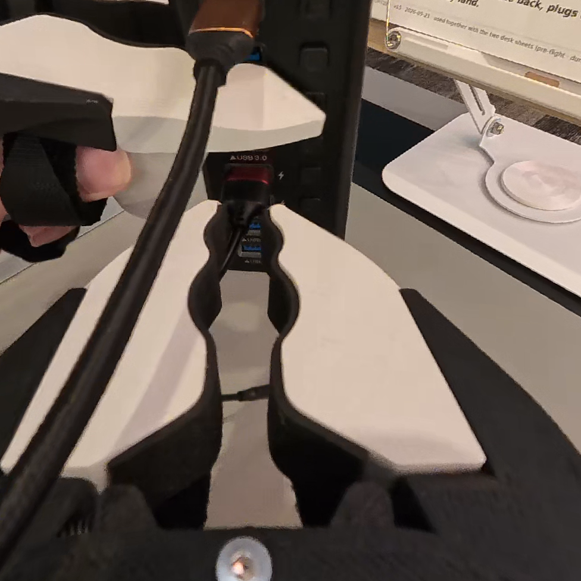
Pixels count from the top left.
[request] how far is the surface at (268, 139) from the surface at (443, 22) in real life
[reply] 24.9 centimeters
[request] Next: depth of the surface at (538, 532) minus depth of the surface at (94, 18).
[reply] -7.0 centimeters
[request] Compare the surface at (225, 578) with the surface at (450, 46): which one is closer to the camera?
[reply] the surface at (225, 578)
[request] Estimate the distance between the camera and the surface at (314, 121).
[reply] 12.4 centimeters
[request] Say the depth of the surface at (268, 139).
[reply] 12.1 centimeters
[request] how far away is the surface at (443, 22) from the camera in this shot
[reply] 30.1 centimeters
